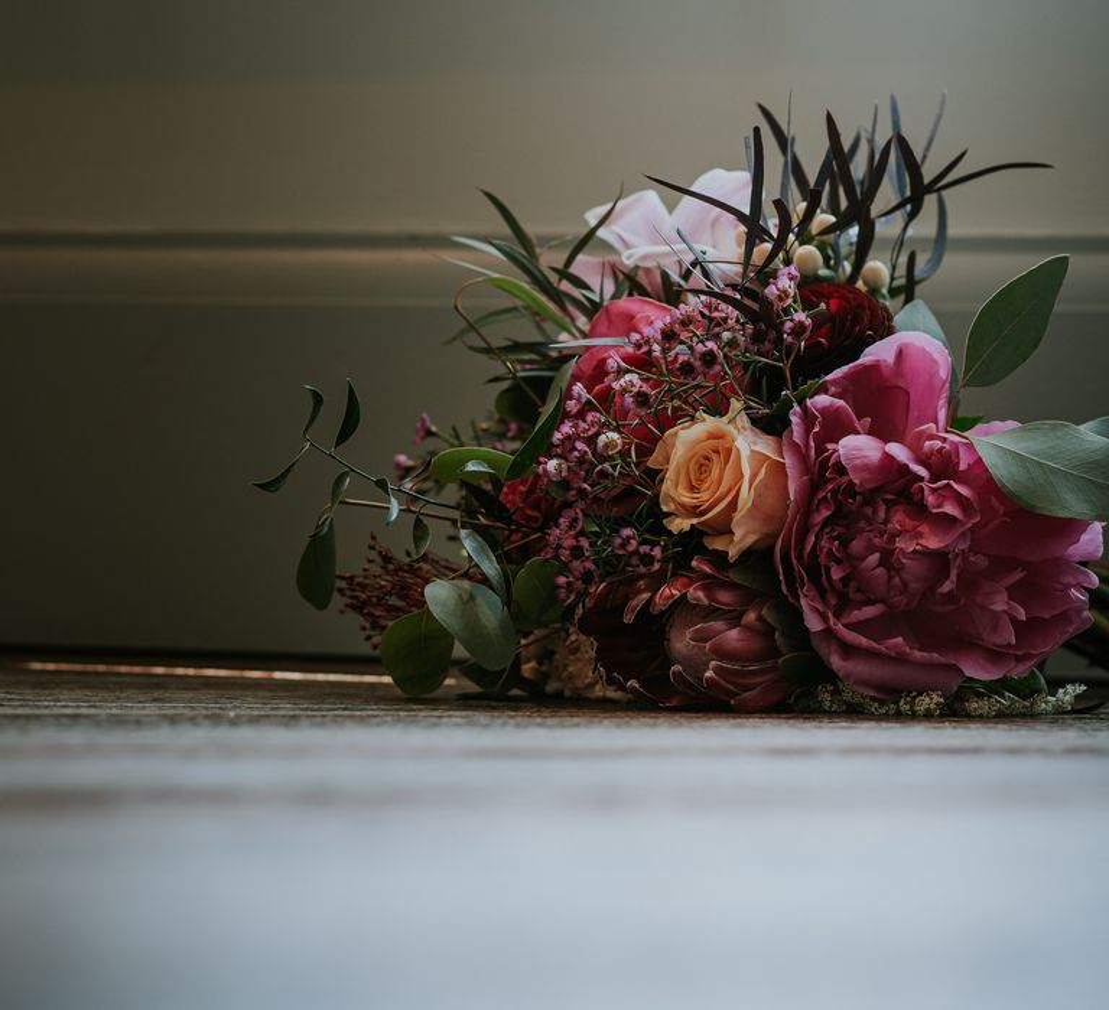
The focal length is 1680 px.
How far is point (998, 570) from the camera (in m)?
0.632
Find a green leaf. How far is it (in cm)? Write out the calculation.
Position in the image: (1012, 323)
Opposite edges: (968, 384), (1062, 256)
Size in pixels = √((1062 − 968)² + (384 − 256)²) = 159 px
Physical size ≈ 6.2 cm
Depth = focal length × physical size / size in pixels = 1680 × 6.2 / 159 = 65.5 cm
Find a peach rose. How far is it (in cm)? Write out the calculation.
Position in the image: (724, 481)
Opposite edges: (679, 424), (770, 544)
Size in pixels = √((770 − 679)² + (544 − 424)²) = 151 px
Physical size ≈ 5.8 cm
Depth = focal length × physical size / size in pixels = 1680 × 5.8 / 151 = 64.5 cm
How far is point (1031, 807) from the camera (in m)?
0.407
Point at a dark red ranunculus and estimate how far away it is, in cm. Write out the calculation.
Position in the image: (839, 326)
Opposite edges: (800, 370), (868, 295)
Size in pixels = √((868 − 800)² + (370 − 295)²) = 101 px
Physical size ≈ 4.1 cm
Depth = focal length × physical size / size in pixels = 1680 × 4.1 / 101 = 68.2 cm
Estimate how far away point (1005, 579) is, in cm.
62.4
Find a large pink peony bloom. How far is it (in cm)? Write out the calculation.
Position in the image: (917, 536)
Opposite edges: (825, 383), (1004, 674)
Size in pixels = √((1004 − 825)² + (674 − 383)²) = 342 px
Physical size ≈ 12.8 cm
Depth = focal length × physical size / size in pixels = 1680 × 12.8 / 342 = 62.9 cm
